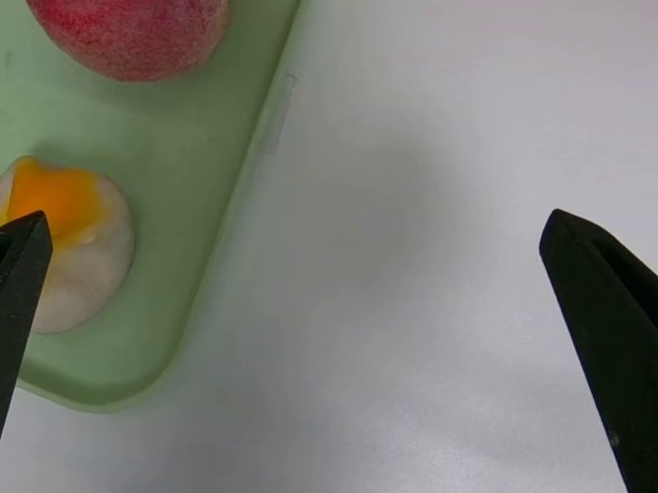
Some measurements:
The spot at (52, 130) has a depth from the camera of 24 cm.
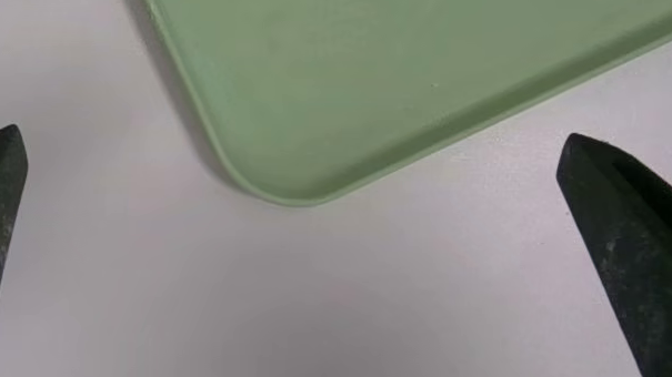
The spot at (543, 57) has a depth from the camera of 30 cm.
